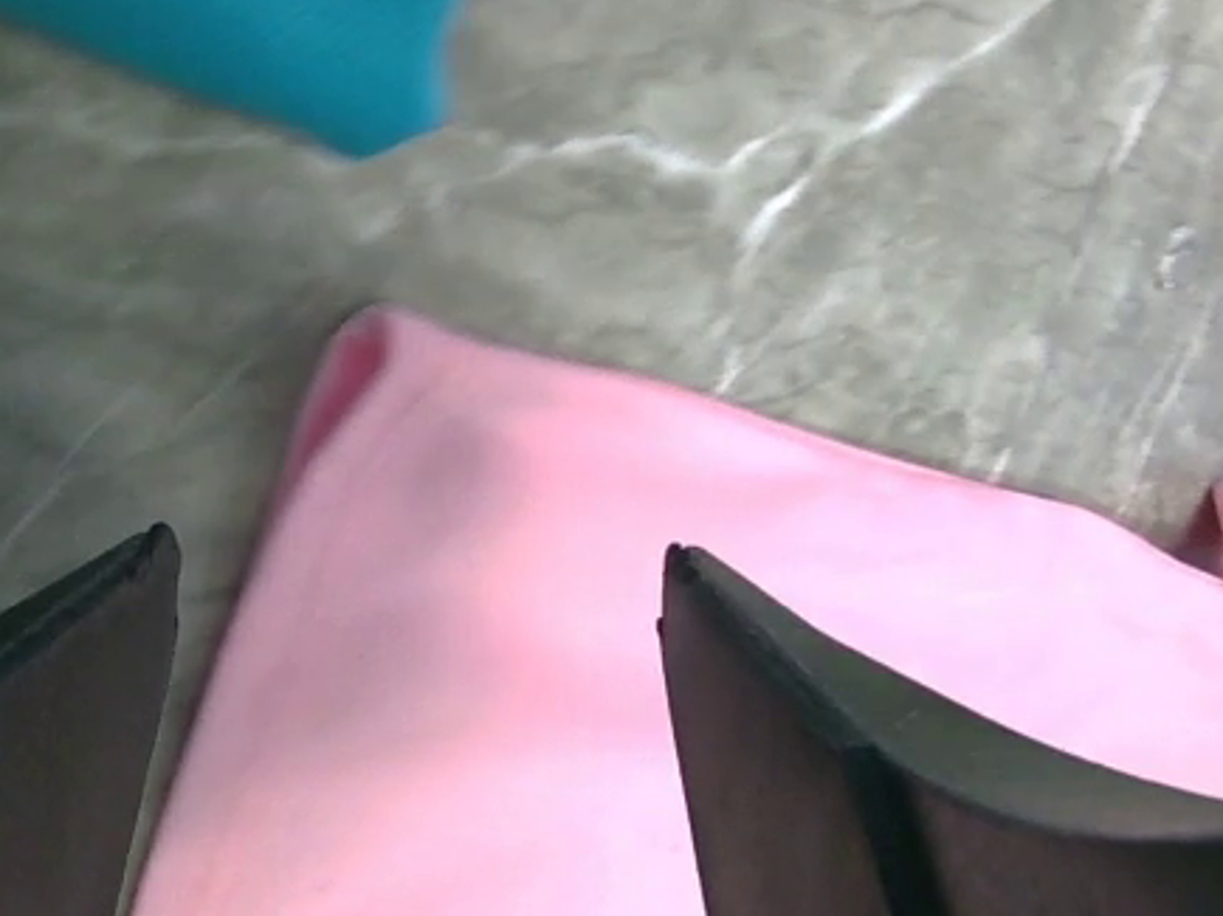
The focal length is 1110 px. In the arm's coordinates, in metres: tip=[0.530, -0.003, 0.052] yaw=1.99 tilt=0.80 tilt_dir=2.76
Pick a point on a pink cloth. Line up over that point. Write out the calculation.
Pink cloth: at (418, 889)
Spot straight below the gripper: (295, 481)
Offset right in the picture ≈ 0.026 m
Offset up in the picture ≈ -0.099 m
Picture right, in the arm's axes = (cos(yaw), sin(yaw)) = (cos(1.99), sin(1.99)) = (-0.407, 0.913)
Picture up, in the arm's axes = (-sin(yaw), cos(yaw)) = (-0.913, -0.407)
Move = offset right × picture right + offset up × picture up = 0.026 × (-0.407, 0.913) + (-0.099) × (-0.913, -0.407) = (0.080, 0.064) m
Goal = tip + move = (0.530, -0.003) + (0.080, 0.064) = (0.610, 0.061) m
Distance to move = √(0.080² + 0.064²) = 0.102 m
Lined up already (within 0.02 m)? 0.102 ≥ 0.02, so no
